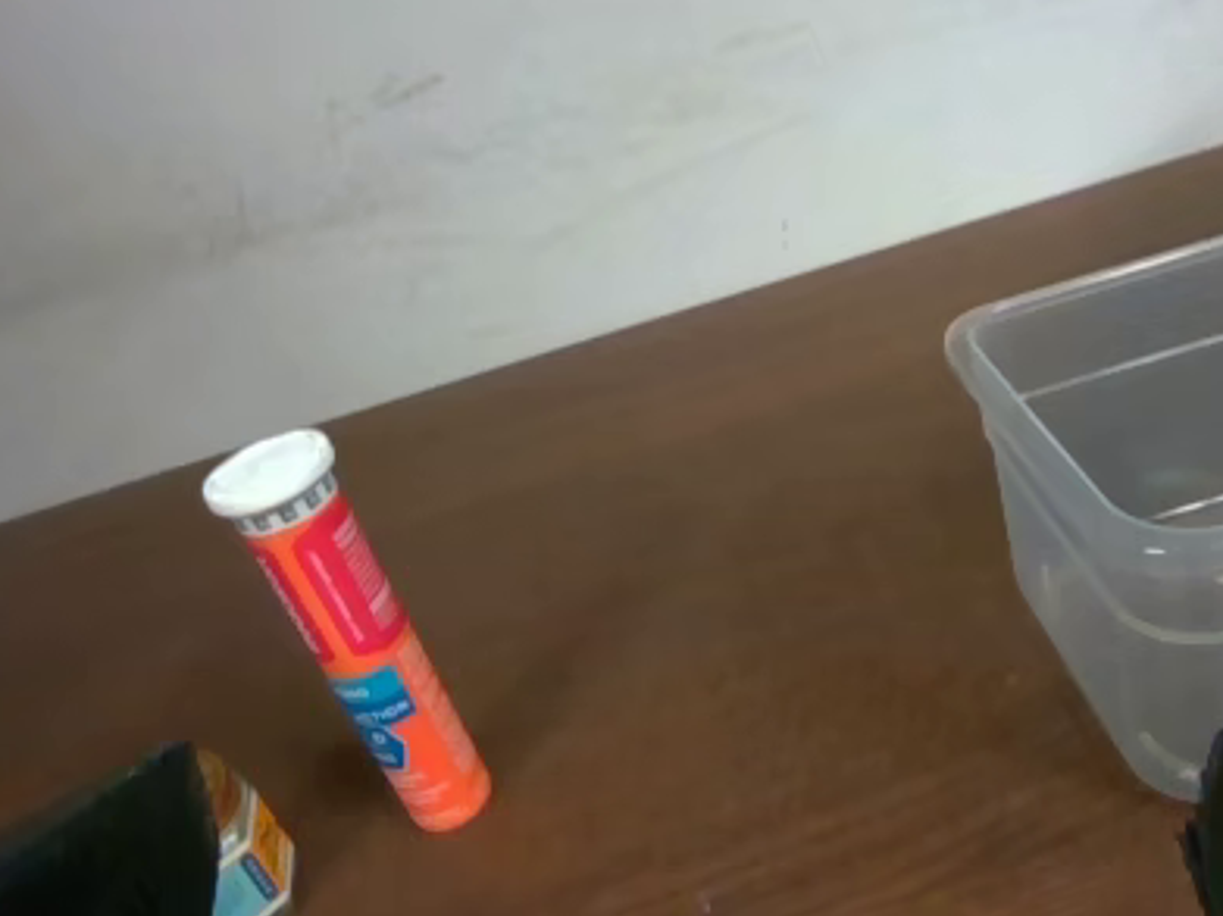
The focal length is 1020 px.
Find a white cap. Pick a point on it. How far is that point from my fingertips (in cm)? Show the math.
Where the fingertips would meet: pixel (702, 790), depth: about 9.5 cm
White cap: pixel (283, 464), depth: about 26.3 cm
Forward = object depth - fingertip depth = 26.3 - 9.5 = 16.8 cm
Right of the fingertips: about -11.1 cm
Down from the fingertips: about -2.5 cm
Distance = sqrt(forward^2 + right^2 + down^2) = sqrt(16.8^2 + (-11.1)^2 + (-2.5)^2) = 20.3 cm
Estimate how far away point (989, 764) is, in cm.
29.4
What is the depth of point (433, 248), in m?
0.60
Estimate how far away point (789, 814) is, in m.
0.30
